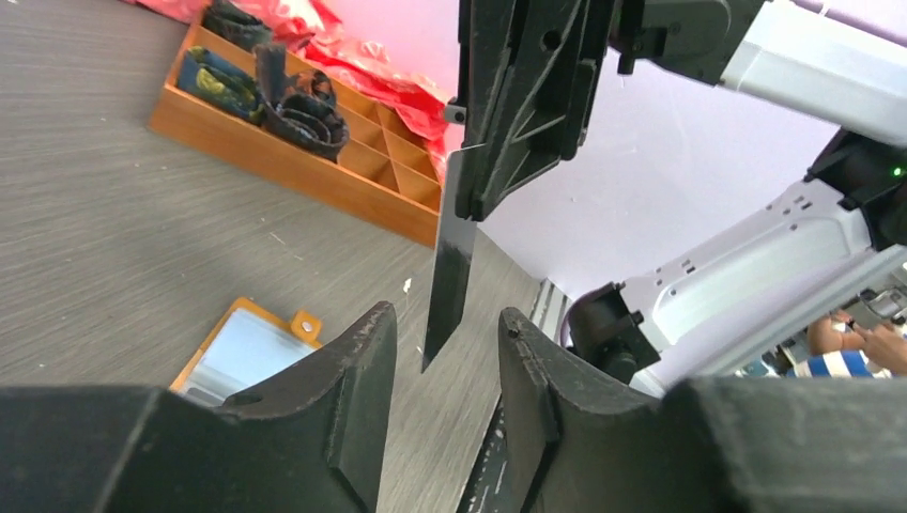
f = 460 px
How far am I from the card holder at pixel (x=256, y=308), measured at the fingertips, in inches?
About 10 in straight-line.
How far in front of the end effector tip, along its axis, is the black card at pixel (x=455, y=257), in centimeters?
4 cm ahead.
